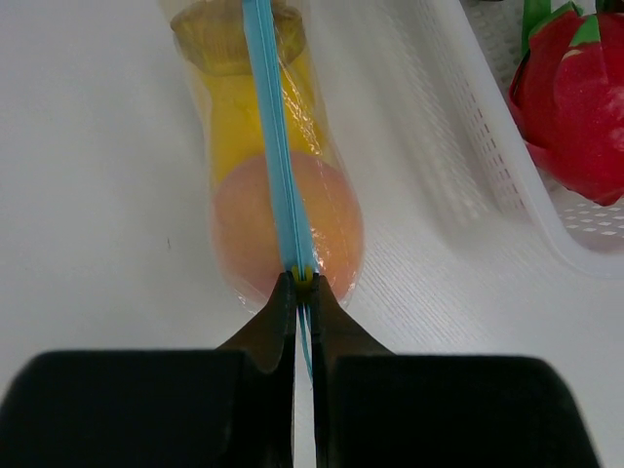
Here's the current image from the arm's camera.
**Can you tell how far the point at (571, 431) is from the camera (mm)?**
29

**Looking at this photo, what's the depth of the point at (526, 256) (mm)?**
297

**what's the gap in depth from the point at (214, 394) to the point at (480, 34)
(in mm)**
268

